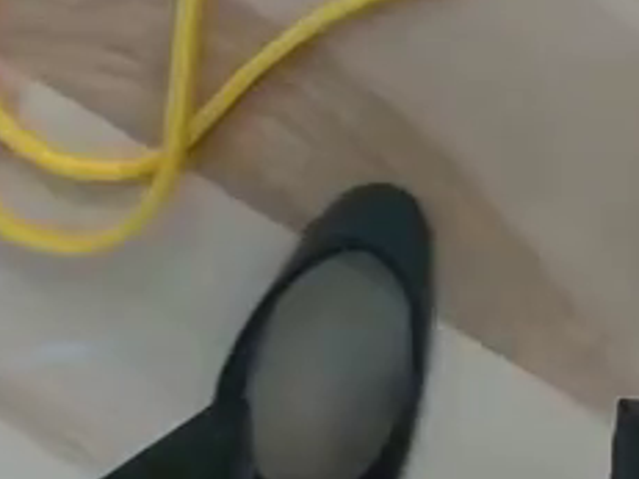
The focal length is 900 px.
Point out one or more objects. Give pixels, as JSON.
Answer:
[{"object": "yellow band", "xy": [189, 31]}]

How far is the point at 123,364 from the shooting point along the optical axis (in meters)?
0.133

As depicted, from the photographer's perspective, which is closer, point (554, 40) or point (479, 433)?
point (554, 40)

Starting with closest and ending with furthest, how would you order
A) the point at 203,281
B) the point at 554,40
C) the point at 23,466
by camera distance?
the point at 554,40 < the point at 203,281 < the point at 23,466

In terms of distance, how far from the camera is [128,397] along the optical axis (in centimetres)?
13.6

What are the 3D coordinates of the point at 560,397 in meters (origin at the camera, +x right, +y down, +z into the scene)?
(0.034, 0.022, 0.124)

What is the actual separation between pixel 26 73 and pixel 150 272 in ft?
0.099

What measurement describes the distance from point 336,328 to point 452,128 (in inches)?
1.27

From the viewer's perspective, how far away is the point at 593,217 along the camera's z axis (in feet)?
0.367

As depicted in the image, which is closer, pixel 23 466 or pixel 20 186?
pixel 20 186

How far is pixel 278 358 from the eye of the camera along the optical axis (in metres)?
0.128

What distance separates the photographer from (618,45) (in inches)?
4.05

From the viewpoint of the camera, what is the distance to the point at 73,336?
13.3cm

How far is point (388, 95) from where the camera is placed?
11.0cm

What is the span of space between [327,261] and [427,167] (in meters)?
0.019

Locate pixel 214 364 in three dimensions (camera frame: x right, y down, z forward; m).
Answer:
(-0.015, 0.018, 0.131)

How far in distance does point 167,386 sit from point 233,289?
0.066 ft

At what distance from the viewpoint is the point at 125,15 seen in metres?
0.111
